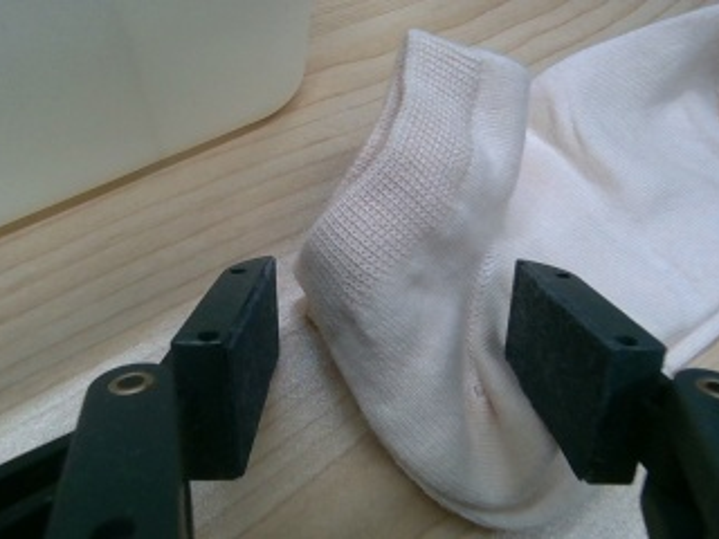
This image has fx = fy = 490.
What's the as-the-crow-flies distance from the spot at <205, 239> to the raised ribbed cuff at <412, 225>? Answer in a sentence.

From the spot at <205, 239> to the raised ribbed cuff at <412, 225> it is 5.5 centimetres.

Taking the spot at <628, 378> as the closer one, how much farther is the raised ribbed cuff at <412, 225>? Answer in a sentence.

From the viewpoint, the raised ribbed cuff at <412, 225> is farther than the spot at <628, 378> by approximately 2.9 centimetres.

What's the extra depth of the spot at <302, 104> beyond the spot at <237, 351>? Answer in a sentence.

With the spot at <237, 351> set to zero depth, the spot at <302, 104> sits at 8.3 centimetres.

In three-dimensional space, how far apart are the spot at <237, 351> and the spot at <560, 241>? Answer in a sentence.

The 3D distance between the spot at <237, 351> and the spot at <560, 241> comes to 7.9 centimetres.

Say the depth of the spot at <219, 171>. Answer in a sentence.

The camera's distance to the spot at <219, 171> comes out to 13.3 centimetres.

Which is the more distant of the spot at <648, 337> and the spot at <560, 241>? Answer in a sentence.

Measured from the camera, the farther of the spot at <648, 337> and the spot at <560, 241> is the spot at <560, 241>.

